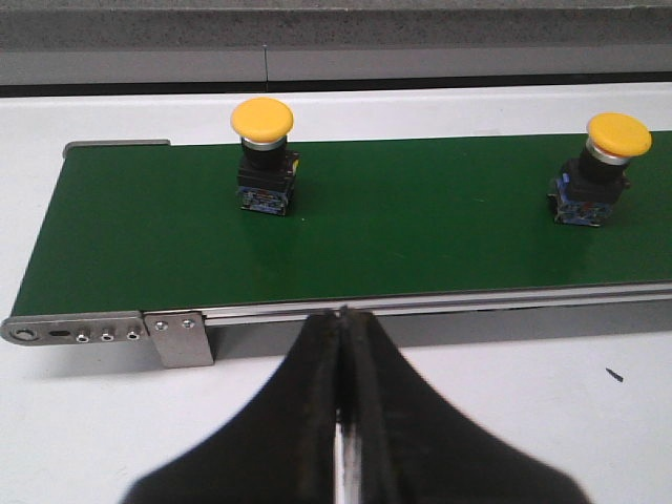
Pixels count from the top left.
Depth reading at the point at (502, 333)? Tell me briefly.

Close to 39.7 centimeters.

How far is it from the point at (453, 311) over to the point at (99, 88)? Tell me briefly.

Approximately 44.2 centimeters.

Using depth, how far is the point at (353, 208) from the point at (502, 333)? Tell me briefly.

Best guess: 15.1 centimeters.

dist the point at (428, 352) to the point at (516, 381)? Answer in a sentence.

My estimate is 6.4 centimeters.

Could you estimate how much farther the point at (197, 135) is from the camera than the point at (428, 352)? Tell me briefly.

By about 12.5 centimeters.

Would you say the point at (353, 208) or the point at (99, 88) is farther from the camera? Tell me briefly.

Farther: the point at (99, 88)

